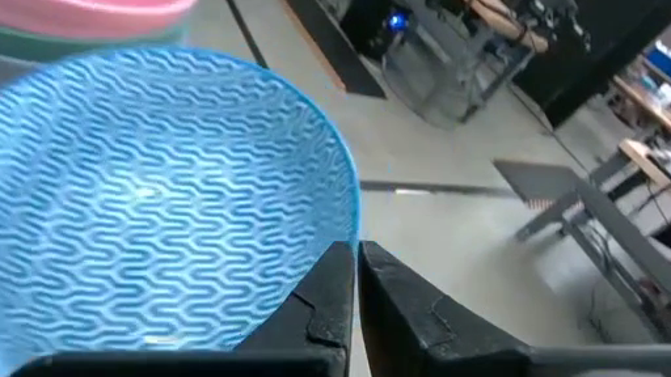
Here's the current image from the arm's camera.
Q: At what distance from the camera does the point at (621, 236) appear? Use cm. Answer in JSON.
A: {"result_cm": 214.2}
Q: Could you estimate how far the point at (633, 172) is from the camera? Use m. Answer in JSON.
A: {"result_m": 2.398}
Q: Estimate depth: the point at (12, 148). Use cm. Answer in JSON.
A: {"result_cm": 12.3}
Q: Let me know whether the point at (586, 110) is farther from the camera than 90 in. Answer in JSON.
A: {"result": true}
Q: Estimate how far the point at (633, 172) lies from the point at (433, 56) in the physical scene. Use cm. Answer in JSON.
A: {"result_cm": 147.7}
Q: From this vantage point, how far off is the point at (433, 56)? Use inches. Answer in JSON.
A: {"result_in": 123.7}
